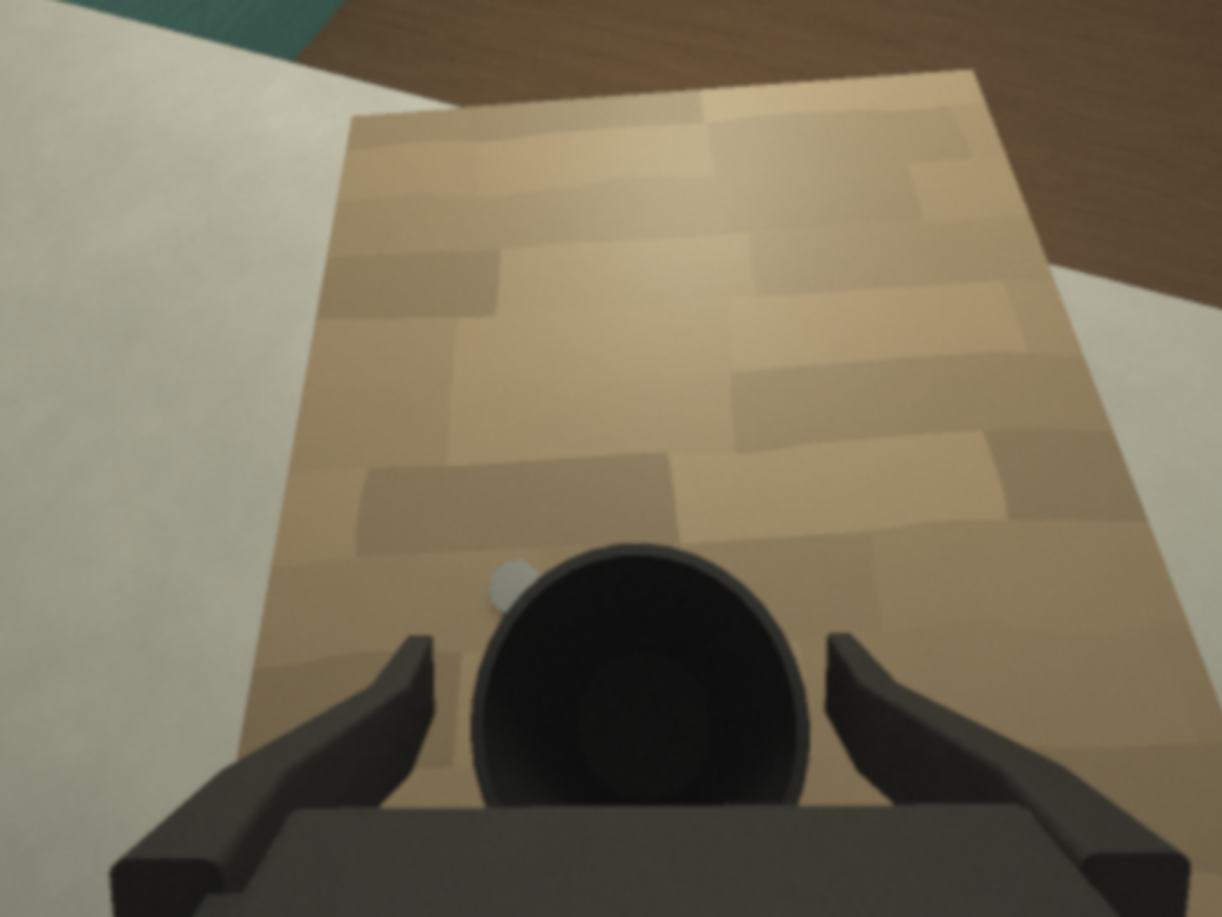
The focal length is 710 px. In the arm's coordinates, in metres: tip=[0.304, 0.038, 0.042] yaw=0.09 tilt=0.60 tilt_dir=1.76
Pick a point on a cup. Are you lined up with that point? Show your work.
Cup: at (640, 690)
Going straight down, the gripper lands at: (640, 705)
Gap right in the image ~ 0.000 m
Gap up in the image ~ 0.005 m
Image right, in the arm's axes = (cos(yaw), sin(yaw)) = (cos(0.09), sin(0.09)) = (0.996, 0.090)
Image up, in the arm's axes = (-sin(yaw), cos(yaw)) = (-0.090, 0.996)
Move = gap right * image right + gap up * image up = 0.000 * (0.996, 0.090) + 0.005 * (-0.090, 0.996) = (0.000, 0.005) m
New position = tip + move = (0.304, 0.038) + (0.000, 0.005) = (0.304, 0.043) m
Distance to move = sqrt(0.000**2 + 0.005**2) = 0.005 m
Lined up (within 0.02 m)? 0.005 < 0.02, so yes
